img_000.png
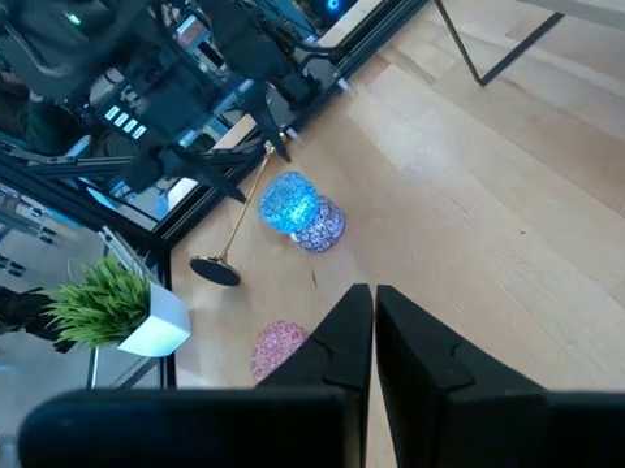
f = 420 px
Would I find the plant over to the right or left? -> Left.
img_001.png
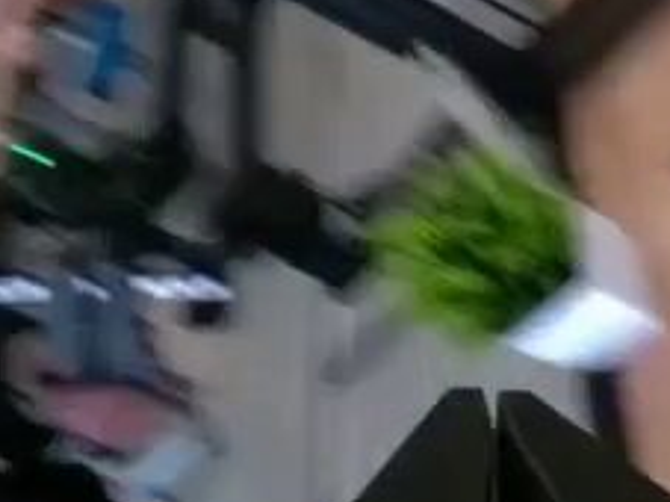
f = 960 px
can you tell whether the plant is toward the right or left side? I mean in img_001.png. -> Right.
